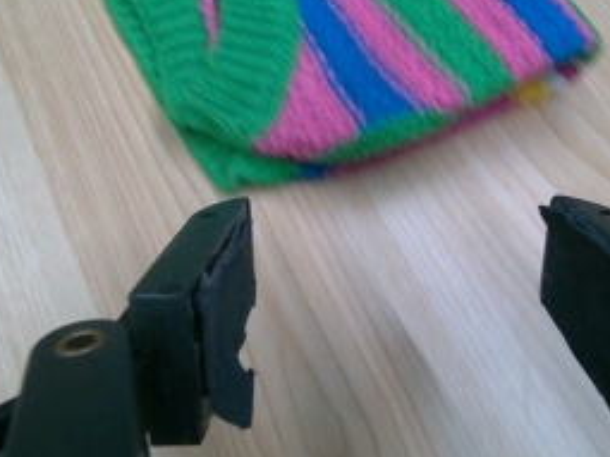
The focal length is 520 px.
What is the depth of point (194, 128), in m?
0.146
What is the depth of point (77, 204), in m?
0.135
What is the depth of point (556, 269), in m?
0.097
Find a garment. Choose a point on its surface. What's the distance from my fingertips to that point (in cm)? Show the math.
Where the fingertips would meet: pixel (396, 226), depth ≈ 11.2 cm
Garment: pixel (336, 29), depth ≈ 16.6 cm
Ahead = object depth − fingertip depth = 16.6 − 11.2 = 5.4 cm
Right of the fingertips ≈ -1.5 cm
Down from the fingertips ≈ -6.0 cm
Distance = √(ahead² + right² + down²) = √(5.4² + (-1.5)² + (-6.0)²) = 8.2 cm
